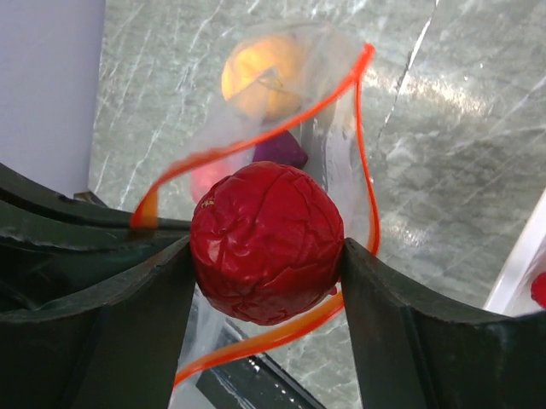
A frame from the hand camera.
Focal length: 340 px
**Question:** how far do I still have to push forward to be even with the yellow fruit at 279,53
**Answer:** About 25.9 cm

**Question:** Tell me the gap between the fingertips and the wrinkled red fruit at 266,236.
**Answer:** About 3.3 cm

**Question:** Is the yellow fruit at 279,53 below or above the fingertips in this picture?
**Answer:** Above

